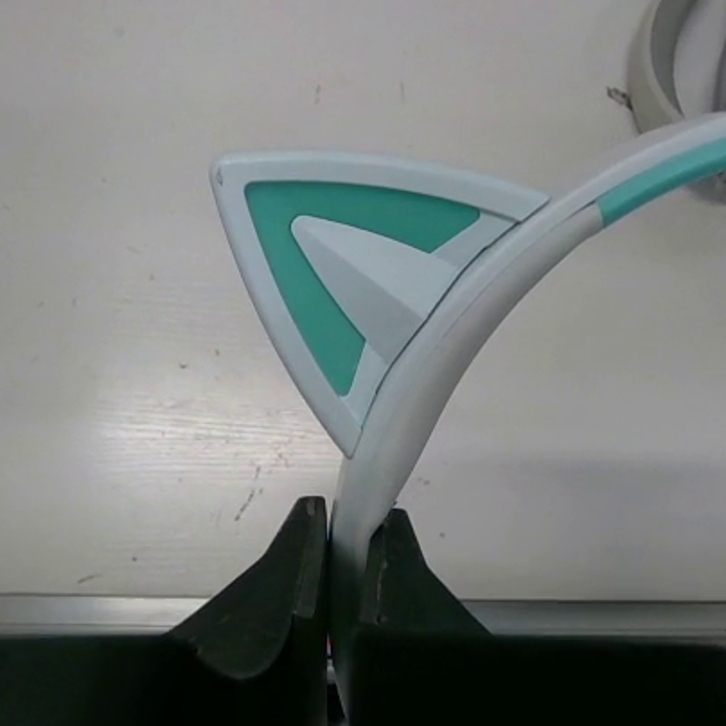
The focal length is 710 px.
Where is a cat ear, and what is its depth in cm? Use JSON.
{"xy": [351, 243], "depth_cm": 11.5}
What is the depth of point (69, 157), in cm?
50.8
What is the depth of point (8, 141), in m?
0.506
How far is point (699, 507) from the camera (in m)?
0.522
